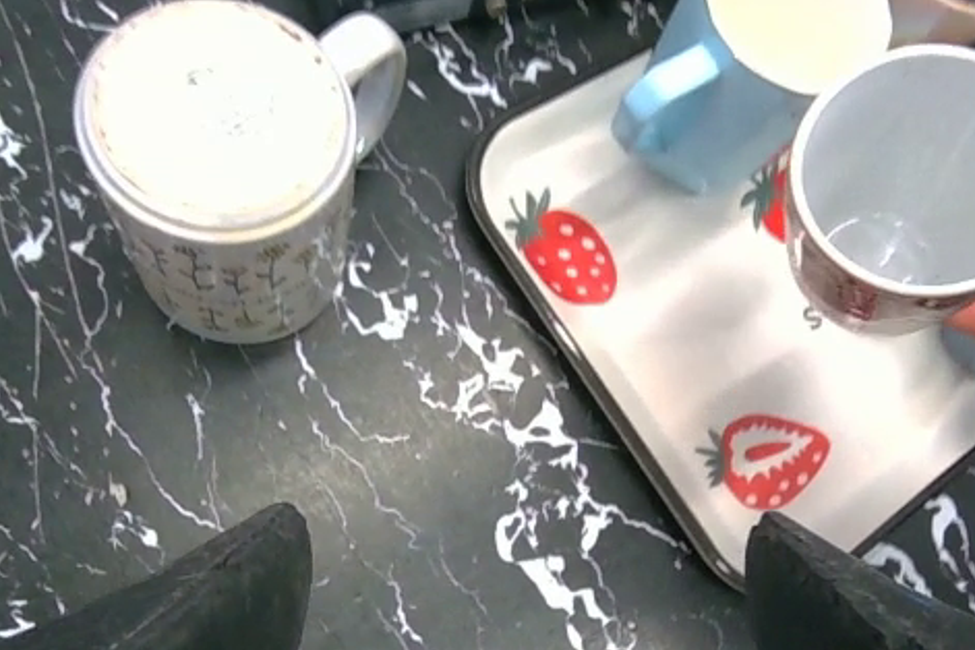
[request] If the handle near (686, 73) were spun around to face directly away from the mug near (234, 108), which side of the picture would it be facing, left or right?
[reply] right
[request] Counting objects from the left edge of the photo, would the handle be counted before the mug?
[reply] no
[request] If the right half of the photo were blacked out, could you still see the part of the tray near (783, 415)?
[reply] no
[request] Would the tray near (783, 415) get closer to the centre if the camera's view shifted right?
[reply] yes
